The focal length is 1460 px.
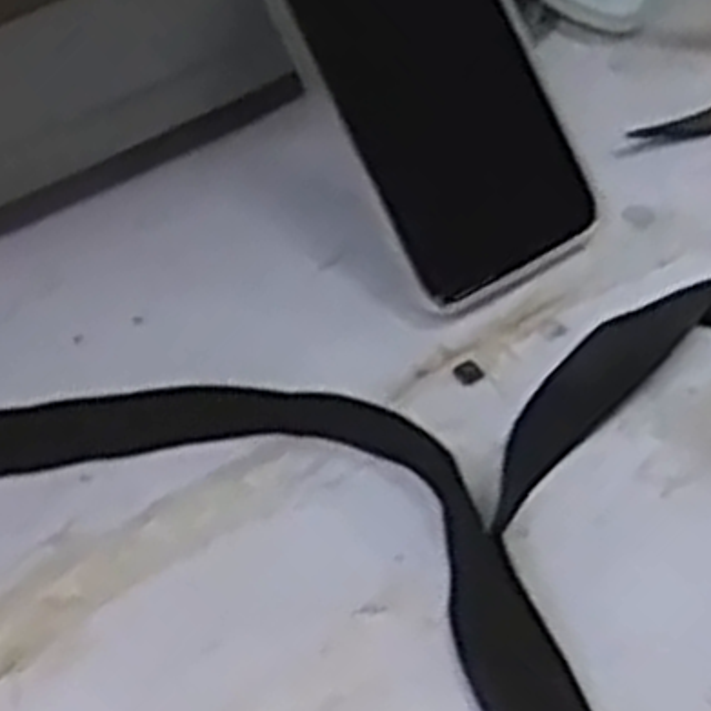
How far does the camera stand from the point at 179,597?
16.70 inches

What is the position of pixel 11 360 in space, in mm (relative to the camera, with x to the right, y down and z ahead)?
(-115, 2, 478)

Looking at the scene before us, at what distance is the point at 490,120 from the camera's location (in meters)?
0.500

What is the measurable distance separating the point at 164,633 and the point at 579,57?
29.4 centimetres

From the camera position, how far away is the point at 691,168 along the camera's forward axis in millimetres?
540

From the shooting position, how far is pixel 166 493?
1.471 ft

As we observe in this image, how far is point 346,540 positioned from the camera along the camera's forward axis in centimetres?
43.7

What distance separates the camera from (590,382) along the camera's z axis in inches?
17.83

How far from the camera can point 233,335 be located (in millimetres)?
491

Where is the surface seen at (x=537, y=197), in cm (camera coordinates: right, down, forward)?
(6.1, -5.3, 50.2)

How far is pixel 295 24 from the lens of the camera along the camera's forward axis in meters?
0.474

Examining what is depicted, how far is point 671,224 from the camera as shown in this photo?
528mm

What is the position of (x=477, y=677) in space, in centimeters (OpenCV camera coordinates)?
(3.3, 8.7, 39.9)

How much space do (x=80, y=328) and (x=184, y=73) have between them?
0.093m
